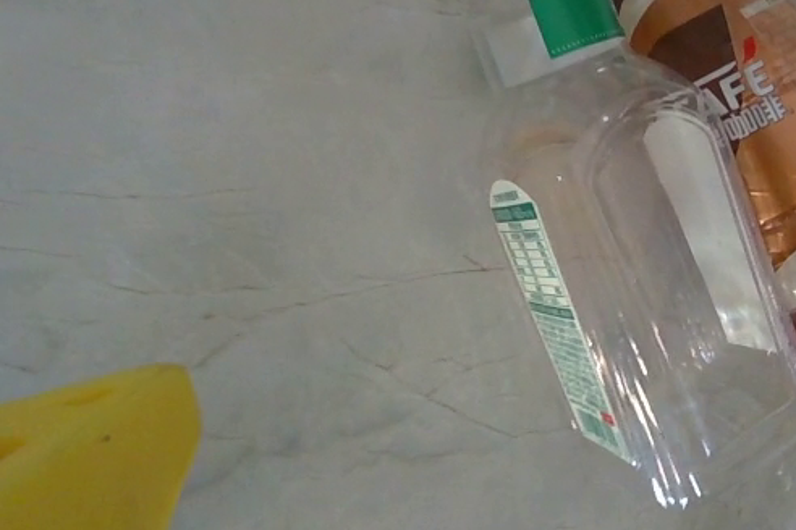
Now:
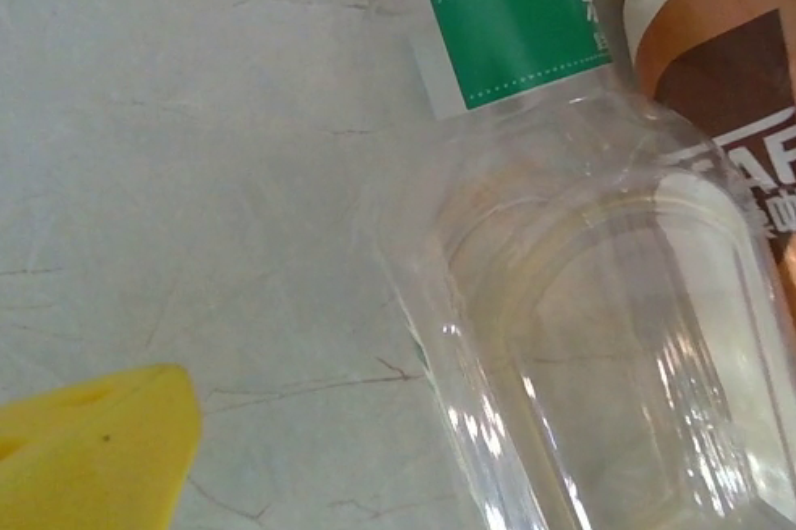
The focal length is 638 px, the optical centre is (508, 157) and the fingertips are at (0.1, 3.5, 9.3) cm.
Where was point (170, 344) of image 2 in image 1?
[326, 243]
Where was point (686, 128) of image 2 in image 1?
[672, 78]
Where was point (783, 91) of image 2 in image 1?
[727, 53]
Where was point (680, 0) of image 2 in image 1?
[660, 2]
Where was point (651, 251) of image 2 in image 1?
[659, 154]
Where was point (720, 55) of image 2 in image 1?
[688, 34]
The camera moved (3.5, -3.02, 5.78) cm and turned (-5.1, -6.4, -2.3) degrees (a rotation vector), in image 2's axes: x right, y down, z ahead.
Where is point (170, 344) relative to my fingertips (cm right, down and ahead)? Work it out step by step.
Match in image 1: (326, 243)
Lens distortion: small
Without the rotation = (326, 243) rotated by (5.1, 6.4, 2.3) degrees = (400, 179)
Disparity in x = 400 − 170 = 230 px
Pixels from centre = 400 − 508 = -108 px
Depth = (focal length × move right − pixels from centre × move ahead) / disparity = (638 × 3.5 − (-108) × 5.78) / 230 = (2233 − (-624.24)) / 230 = 2857.24 / 230 = 12.4 cm
Right of the camera = (x − centre x) × depth / focal length = (170 − 508) × 12.4 / 638 = -6.6 cm
Down from the camera = (y − centre y) × depth / focal length = (344 − 157) × 12.4 / 638 = 3.6 cm
Offset = (right, down, depth) − fingertips = (-6.6, 3.6, 12.4) − (0.1, 3.5, 9.3) = (-6.7, 0.1, 3.1) cm
Between the fingers? no
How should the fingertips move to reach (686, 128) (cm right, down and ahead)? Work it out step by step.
Match in image 1: (672, 78)
Lens distortion: small
Without the rotation = (672, 78) rotated by (5.1, 6.4, 2.3) degrees = (758, 24)
Disparity in y = 24 − 128 = -104 px
Pixels from centre = 24 − 157 = -133 px
Depth = (focal length × move down − pixels from centre × move ahead) / disparity = (638 × (-3.02) − (-133) × 5.78) / (-104) = (-1926.76 − (-768.74)) / (-104) = -1158.02 / (-104) = 11.1 cm
Right of the camera = (x − centre x) × depth / focal length = (686 − 508) × 11.1 / 638 = 3.1 cm
Down from the camera = (y − centre y) × depth / focal length = (128 − 157) × 11.1 / 638 = -0.5 cm
Offset = (right, down, depth) − fingertips = (3.1, -0.5, 11.1) − (0.1, 3.5, 9.3) = (3.0, -4.0, 1.8) cm
Between the fingers? no
